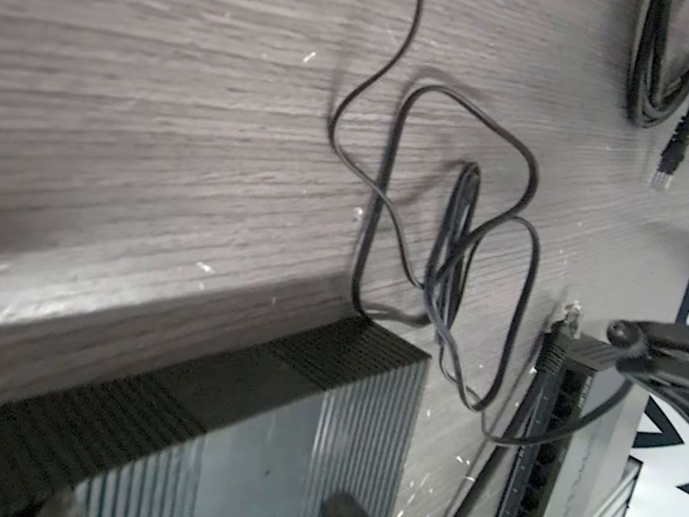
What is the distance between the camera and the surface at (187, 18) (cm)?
11 cm
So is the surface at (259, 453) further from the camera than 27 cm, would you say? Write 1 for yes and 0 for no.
0
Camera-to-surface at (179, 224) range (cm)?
13 cm
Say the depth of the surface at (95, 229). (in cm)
11 cm
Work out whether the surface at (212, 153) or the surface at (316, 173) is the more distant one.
the surface at (316, 173)
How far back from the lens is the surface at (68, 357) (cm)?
11 cm
